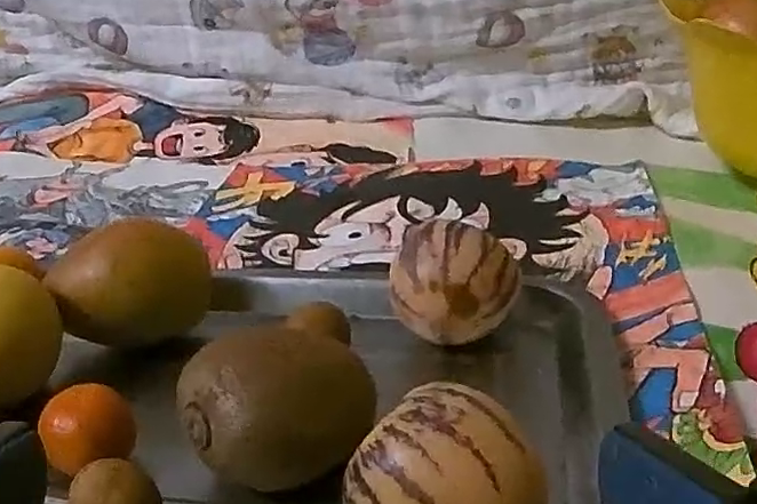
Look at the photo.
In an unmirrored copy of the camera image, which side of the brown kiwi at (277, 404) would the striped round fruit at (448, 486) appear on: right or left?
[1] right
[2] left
[1] right
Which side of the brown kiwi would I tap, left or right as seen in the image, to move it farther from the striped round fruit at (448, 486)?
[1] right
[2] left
[1] right
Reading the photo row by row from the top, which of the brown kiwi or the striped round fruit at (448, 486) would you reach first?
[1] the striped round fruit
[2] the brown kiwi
[2] the brown kiwi
